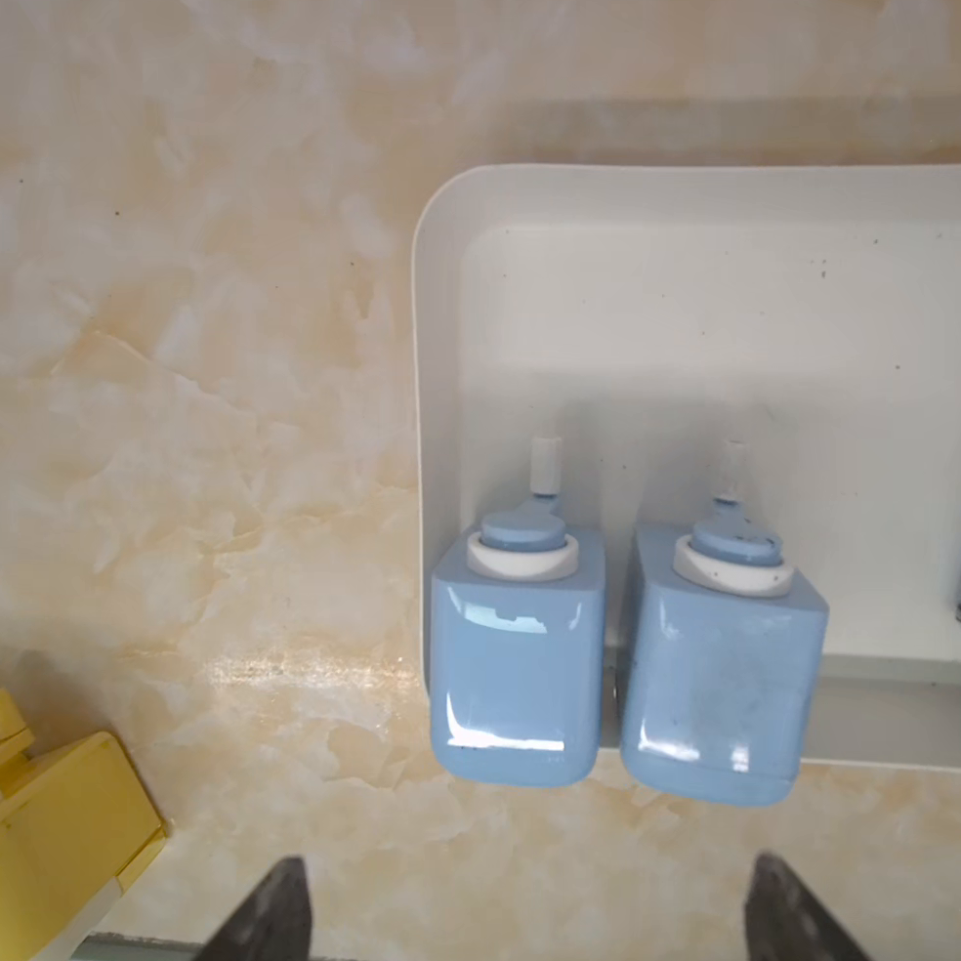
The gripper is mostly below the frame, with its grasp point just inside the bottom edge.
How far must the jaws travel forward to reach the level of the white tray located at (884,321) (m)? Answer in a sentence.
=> Moving straight along its axis, the tool tip reaches the level of the white tray after 0.186 m.
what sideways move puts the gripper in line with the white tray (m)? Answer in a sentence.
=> The off-center distance of the white tray from the gripper centerline is 0.128 m right.
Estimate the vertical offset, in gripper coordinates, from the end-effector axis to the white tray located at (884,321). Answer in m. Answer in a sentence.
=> In gripper coordinates, the vertical correction needed to align with the white tray located at (884,321) is 0.046 m up.
